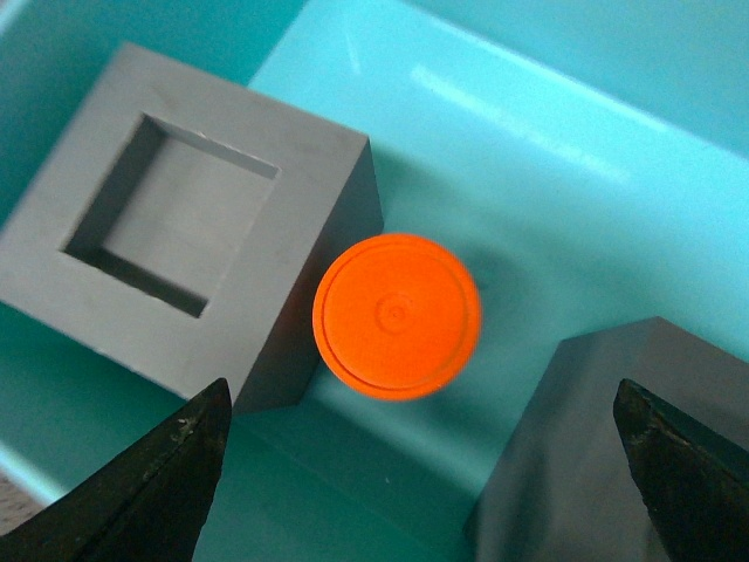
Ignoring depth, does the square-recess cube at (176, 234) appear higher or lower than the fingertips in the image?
higher
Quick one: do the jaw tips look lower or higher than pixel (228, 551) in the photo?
higher
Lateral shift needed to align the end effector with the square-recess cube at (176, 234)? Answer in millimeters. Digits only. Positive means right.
-69
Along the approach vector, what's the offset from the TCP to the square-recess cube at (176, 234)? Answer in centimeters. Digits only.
5.5
